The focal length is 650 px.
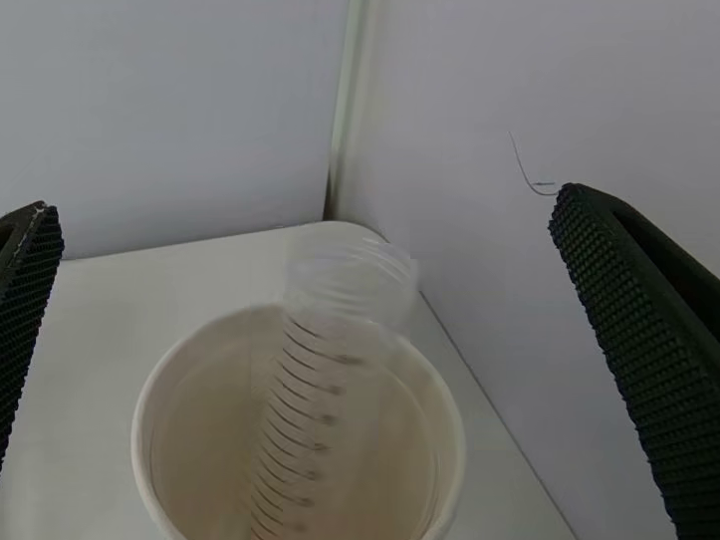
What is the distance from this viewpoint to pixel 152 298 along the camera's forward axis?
29.6cm

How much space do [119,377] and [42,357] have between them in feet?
0.12

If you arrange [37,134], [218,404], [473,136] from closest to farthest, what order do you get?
[218,404]
[473,136]
[37,134]

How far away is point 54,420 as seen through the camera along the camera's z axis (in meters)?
0.24

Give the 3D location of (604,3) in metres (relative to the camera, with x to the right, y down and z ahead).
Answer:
(0.064, -0.071, 0.181)

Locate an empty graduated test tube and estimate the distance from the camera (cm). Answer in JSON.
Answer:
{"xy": [315, 394], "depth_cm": 17.3}

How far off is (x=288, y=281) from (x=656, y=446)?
231 millimetres

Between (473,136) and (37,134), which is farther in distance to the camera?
(37,134)

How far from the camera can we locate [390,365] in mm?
173

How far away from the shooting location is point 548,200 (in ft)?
0.72

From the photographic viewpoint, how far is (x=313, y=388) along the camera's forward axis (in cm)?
17.4

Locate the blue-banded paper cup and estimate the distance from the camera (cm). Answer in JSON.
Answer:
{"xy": [201, 445], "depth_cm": 16.9}

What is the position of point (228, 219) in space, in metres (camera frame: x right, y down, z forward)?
(-0.073, -0.028, 0.353)

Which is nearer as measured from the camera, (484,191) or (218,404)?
(218,404)

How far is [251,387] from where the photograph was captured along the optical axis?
0.17m

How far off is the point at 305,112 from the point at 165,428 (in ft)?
0.70

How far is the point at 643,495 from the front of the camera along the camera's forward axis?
0.21 m

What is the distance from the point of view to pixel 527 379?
0.25 meters

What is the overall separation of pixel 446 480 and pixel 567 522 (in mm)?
121
